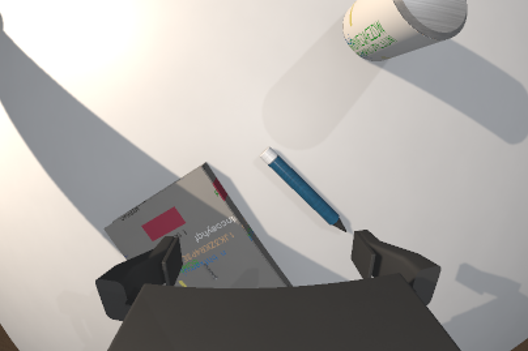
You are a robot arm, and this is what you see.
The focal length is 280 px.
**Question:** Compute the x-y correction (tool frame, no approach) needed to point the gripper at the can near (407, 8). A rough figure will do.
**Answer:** 9 centimeters to the right and 15 centimeters up.

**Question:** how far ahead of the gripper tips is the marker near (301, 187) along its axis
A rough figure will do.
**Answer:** 11 centimeters in the pointing direction.

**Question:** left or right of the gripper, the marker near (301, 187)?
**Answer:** The marker near (301, 187)? right.

